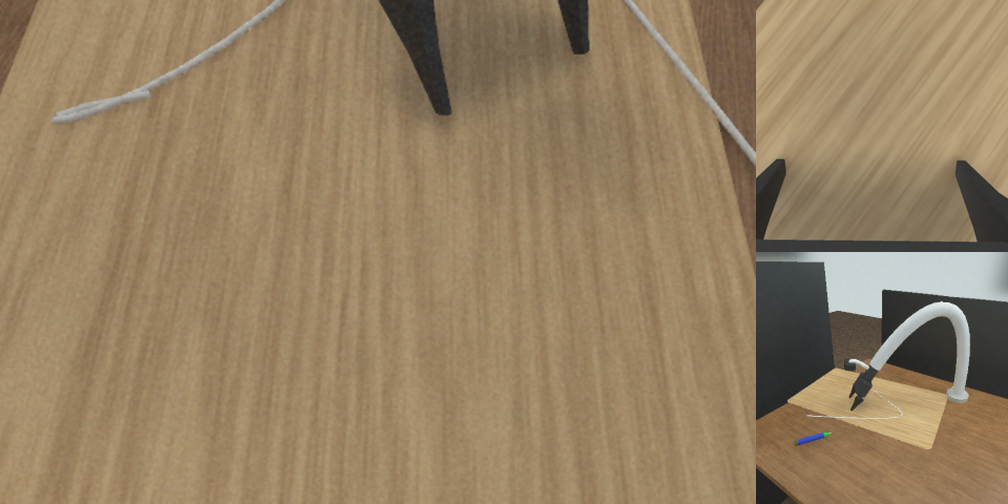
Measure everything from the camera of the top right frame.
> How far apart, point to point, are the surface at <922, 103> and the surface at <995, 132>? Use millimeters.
39
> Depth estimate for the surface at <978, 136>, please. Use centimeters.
16.8
